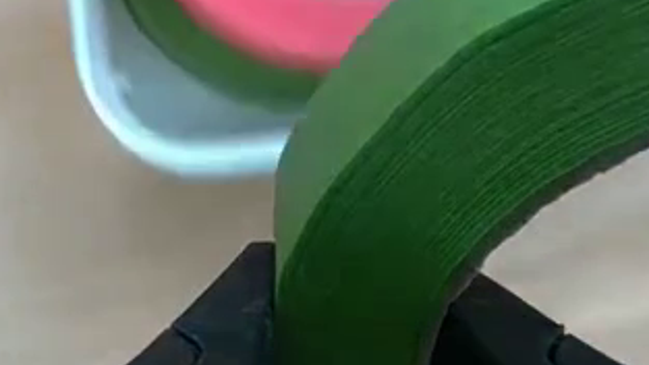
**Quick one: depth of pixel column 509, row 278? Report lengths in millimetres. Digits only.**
263

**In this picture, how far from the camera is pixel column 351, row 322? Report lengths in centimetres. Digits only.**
8

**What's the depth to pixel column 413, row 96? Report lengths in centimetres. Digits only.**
7

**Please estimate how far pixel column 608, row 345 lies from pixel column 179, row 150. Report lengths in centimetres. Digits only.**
21

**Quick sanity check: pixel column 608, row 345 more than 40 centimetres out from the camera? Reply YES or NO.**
NO.

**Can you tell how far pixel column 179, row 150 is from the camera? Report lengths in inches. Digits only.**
6

